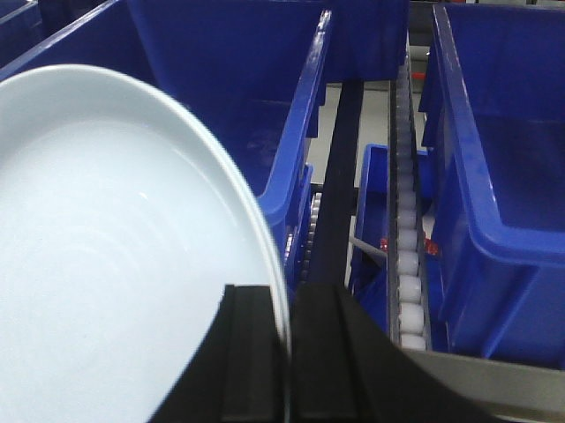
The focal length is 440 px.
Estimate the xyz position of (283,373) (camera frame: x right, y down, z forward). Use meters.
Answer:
(0.000, 0.035, 0.087)

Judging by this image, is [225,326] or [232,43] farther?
[232,43]

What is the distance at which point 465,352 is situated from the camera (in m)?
0.389

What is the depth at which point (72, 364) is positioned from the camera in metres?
0.158

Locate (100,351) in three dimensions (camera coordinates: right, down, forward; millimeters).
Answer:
(-64, 54, 154)

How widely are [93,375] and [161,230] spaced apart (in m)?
0.058

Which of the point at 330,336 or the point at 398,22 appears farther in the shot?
the point at 398,22

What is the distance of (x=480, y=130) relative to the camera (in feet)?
2.302

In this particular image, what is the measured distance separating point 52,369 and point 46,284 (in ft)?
0.102

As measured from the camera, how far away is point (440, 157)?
0.516 meters

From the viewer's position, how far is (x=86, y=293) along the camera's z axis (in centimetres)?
15.8

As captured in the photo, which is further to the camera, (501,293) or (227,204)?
(501,293)

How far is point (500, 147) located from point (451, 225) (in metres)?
0.321

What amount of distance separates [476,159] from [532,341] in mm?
156

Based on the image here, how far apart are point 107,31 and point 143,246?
0.631m

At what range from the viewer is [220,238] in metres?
0.140

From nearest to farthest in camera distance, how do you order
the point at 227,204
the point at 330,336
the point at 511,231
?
the point at 330,336 → the point at 227,204 → the point at 511,231

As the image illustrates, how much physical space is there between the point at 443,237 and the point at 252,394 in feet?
1.357

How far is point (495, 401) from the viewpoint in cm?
40.5

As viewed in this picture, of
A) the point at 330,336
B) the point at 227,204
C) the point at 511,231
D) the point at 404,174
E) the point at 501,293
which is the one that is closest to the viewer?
the point at 330,336

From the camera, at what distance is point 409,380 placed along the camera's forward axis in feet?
0.242

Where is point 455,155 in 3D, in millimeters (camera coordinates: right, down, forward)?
(148, -35, 374)

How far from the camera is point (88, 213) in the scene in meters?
0.156
